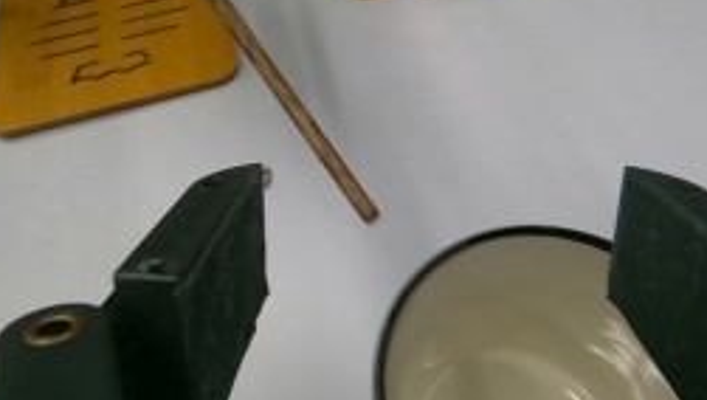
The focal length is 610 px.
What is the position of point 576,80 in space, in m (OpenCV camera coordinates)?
(0.123, -0.066, 0.328)

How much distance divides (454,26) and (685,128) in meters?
0.140

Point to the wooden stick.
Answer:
(268,77)

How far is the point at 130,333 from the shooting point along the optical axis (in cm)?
6.9

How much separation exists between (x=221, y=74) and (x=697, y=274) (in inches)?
11.93

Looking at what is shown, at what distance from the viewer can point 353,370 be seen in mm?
254

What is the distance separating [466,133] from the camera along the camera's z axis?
0.315 metres

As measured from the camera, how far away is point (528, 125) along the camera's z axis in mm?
314

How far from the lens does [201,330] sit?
0.073m

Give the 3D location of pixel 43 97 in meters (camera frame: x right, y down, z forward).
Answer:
(-0.173, -0.058, 0.345)

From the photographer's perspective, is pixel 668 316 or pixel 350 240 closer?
pixel 668 316

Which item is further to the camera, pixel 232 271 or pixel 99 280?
pixel 99 280

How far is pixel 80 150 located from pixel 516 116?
232mm

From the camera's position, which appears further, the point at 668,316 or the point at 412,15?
the point at 412,15

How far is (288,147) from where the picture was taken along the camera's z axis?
0.320 meters

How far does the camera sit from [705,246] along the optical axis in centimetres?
7.5

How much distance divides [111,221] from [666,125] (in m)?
0.283

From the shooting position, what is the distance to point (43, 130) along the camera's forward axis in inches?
13.39
